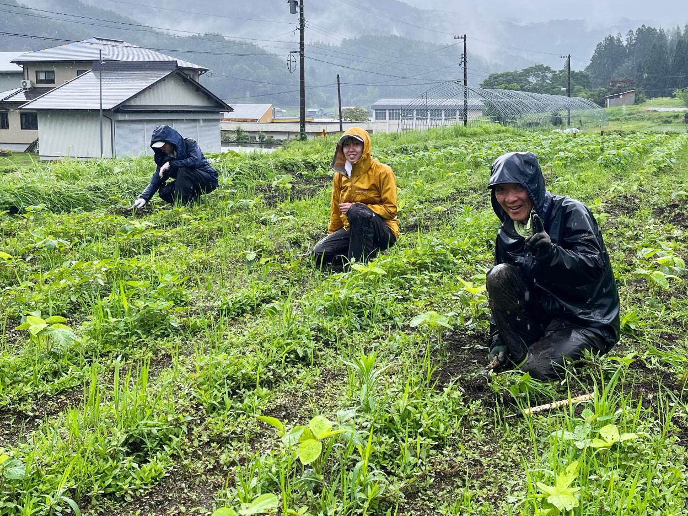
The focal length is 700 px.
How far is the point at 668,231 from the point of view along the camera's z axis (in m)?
6.59

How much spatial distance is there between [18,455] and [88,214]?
5338 millimetres

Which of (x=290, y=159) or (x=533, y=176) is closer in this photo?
(x=533, y=176)

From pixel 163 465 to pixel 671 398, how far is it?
7.44 feet

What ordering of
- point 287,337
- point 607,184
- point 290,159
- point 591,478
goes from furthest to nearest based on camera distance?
point 290,159
point 607,184
point 287,337
point 591,478

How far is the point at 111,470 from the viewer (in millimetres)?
2841

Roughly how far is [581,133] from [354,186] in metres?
24.0

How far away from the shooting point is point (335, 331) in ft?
13.8

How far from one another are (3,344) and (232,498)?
2.21 meters

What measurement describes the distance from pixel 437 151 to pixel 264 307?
39.4 feet

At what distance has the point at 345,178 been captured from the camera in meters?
5.89

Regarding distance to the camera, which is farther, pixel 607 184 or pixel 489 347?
pixel 607 184

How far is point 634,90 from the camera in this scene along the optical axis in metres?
76.8

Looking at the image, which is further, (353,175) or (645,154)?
(645,154)

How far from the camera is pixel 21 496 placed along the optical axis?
265 cm

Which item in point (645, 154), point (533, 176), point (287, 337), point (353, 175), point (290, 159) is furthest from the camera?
point (645, 154)

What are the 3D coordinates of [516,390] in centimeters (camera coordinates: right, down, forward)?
(82, 62, 332)

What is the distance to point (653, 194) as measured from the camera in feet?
30.0

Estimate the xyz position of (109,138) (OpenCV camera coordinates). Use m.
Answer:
(-9.44, -4.87, 28.44)

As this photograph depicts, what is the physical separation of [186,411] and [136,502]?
61 cm

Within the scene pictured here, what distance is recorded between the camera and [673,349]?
12.4ft

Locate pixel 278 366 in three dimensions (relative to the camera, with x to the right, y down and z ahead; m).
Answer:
(-0.34, 0.57, 3.75)

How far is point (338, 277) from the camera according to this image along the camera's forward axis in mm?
5000
